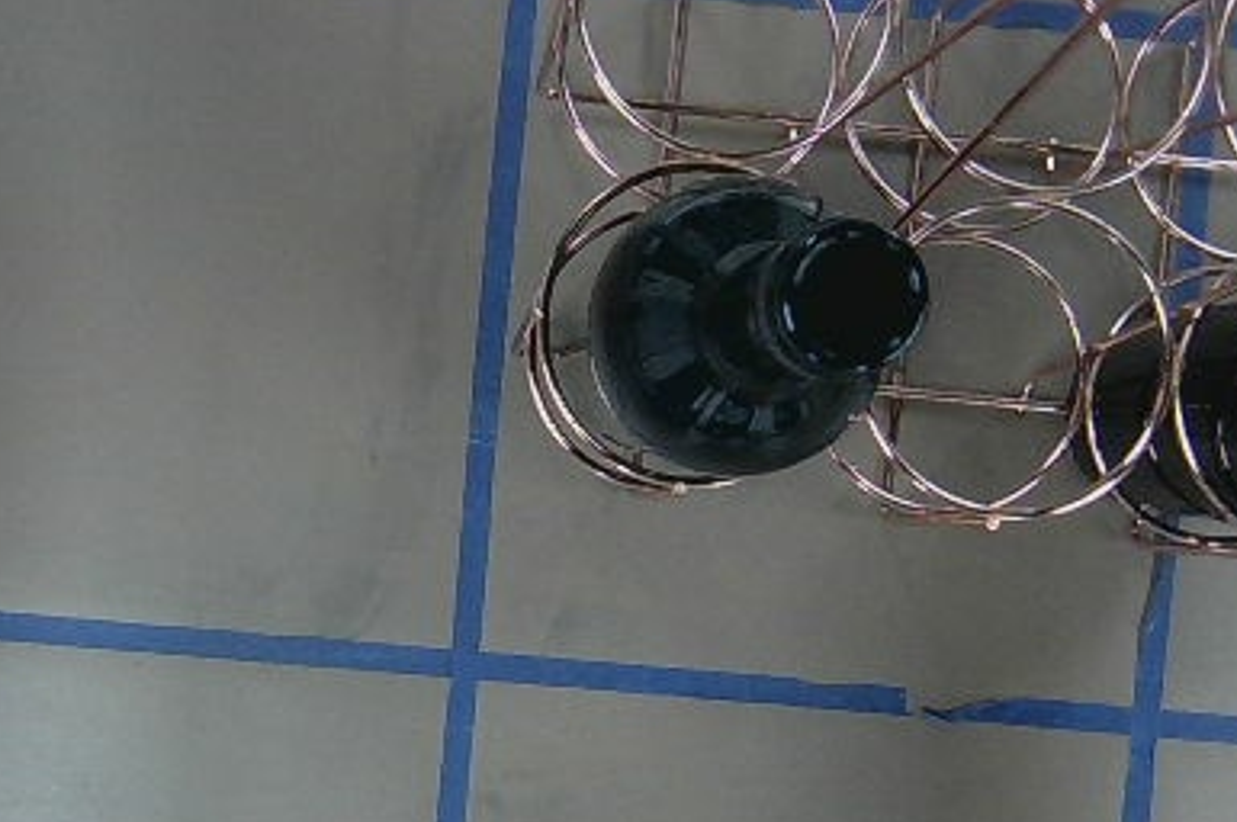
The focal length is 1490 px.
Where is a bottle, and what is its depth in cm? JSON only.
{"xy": [753, 313], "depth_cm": 27.7}
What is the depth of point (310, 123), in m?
0.508
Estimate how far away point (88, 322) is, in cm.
50.9
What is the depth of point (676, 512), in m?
0.514
